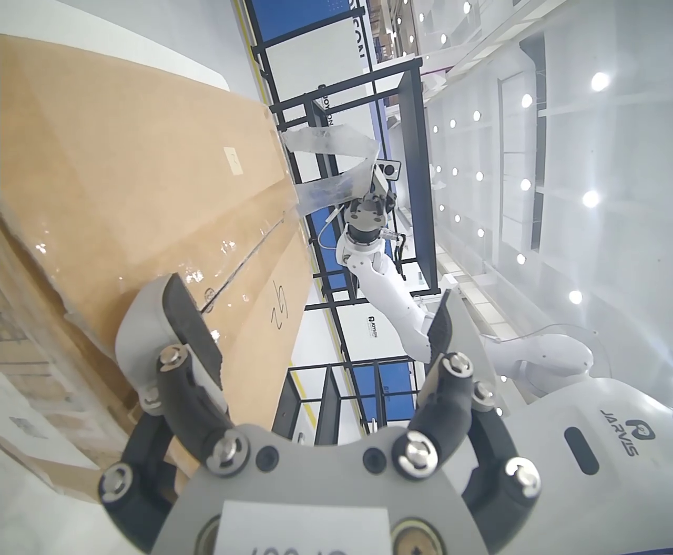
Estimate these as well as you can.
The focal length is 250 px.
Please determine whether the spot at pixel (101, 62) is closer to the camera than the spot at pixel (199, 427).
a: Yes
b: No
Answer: b
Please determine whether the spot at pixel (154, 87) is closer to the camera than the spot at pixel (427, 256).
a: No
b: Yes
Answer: b
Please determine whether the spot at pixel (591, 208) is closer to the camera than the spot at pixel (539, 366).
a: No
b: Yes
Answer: a
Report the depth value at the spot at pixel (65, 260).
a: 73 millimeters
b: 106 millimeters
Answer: a
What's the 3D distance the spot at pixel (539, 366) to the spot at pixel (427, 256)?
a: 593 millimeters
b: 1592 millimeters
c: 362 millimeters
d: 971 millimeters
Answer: a
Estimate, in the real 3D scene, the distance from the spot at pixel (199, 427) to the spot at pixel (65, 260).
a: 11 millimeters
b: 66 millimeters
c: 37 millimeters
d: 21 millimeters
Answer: b
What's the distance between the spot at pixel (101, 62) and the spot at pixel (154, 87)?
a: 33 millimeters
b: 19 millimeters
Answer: a
